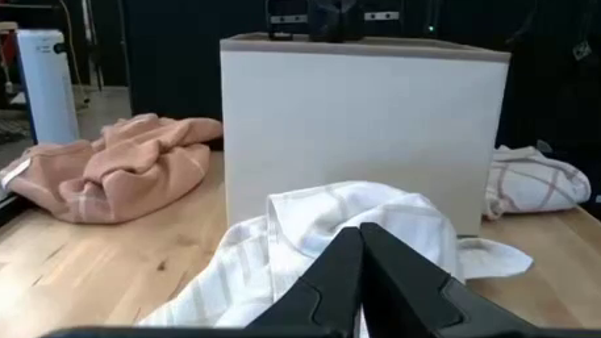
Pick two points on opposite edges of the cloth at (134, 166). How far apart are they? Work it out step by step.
True span ≈ 26.2 cm
Endpoints: (29, 198), (205, 146)
Span in pixels = √((205 - 29)² + (198 - 146)²) = 184 px
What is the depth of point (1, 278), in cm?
39.6
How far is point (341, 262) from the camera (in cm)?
8.1
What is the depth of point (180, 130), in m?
0.700
